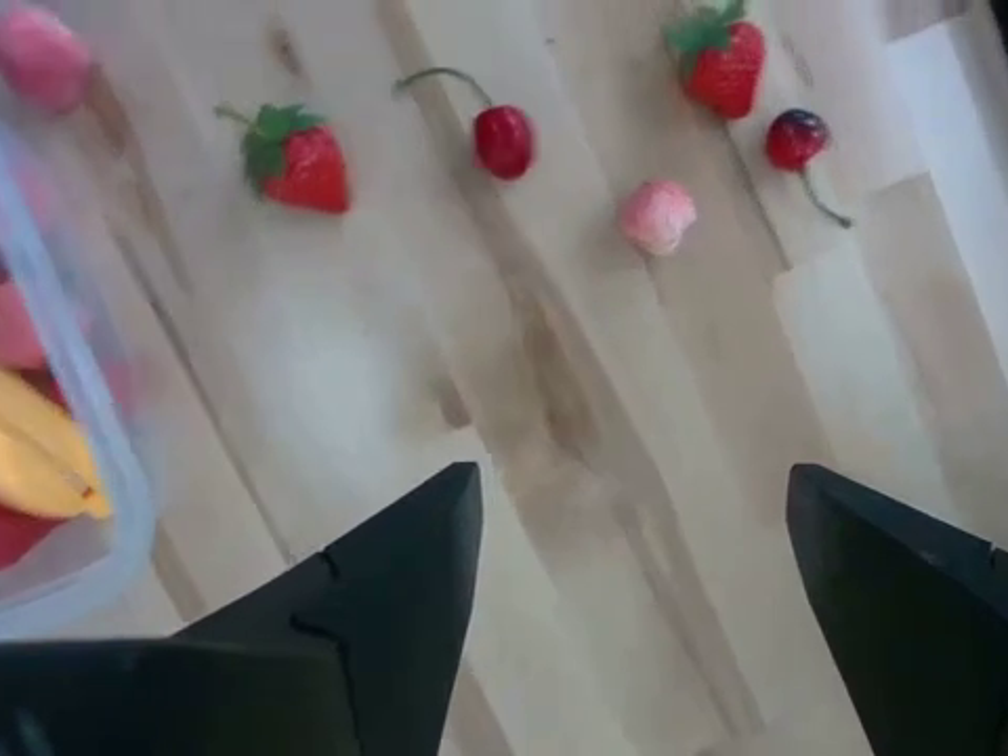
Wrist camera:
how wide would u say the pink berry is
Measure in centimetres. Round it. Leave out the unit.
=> 3
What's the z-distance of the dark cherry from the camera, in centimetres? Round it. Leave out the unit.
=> 26
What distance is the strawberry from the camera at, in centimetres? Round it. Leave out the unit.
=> 23
